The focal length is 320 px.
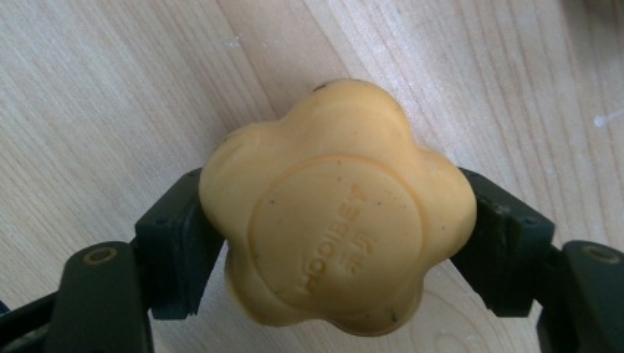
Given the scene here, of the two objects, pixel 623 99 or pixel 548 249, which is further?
pixel 623 99

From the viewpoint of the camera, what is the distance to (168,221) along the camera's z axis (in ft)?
0.198

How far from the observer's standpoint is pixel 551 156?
101 mm

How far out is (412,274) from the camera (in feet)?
0.215

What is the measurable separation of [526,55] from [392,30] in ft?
0.132

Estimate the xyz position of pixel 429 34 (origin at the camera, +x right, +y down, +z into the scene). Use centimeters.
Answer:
(3.4, -4.0, 9.1)

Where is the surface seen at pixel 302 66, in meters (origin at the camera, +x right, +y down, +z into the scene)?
(-0.003, -0.032, 0.092)

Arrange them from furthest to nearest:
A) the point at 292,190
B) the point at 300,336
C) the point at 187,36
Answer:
1. the point at 300,336
2. the point at 187,36
3. the point at 292,190

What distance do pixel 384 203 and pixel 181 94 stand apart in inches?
2.65

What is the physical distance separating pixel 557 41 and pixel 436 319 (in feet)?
0.320

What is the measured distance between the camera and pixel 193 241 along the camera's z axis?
0.066 metres

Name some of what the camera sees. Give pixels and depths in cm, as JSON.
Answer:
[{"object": "yellow flower-shaped soap bar", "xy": [339, 214], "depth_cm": 6.1}]

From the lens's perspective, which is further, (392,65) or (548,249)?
(392,65)

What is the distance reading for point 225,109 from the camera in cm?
9.4

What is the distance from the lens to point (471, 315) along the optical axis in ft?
0.377

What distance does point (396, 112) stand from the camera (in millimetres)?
66

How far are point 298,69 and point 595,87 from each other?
0.089 meters

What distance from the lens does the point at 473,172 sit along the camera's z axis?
0.275ft
